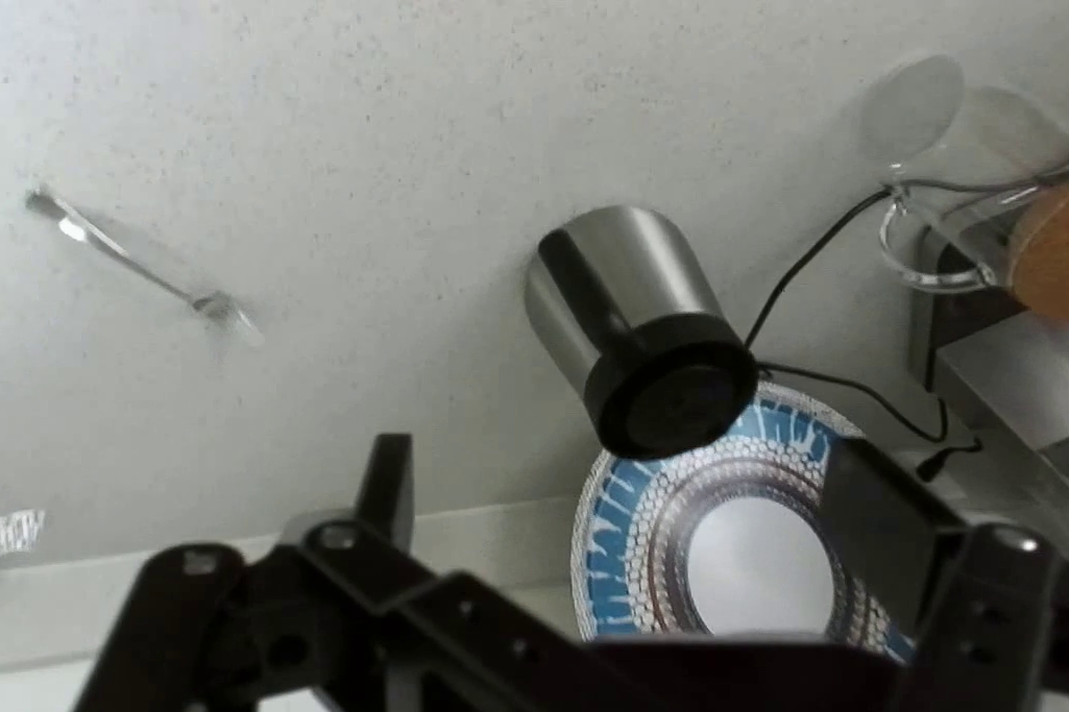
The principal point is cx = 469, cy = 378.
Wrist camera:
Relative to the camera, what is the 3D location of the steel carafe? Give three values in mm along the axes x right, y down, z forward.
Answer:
123, -56, 577
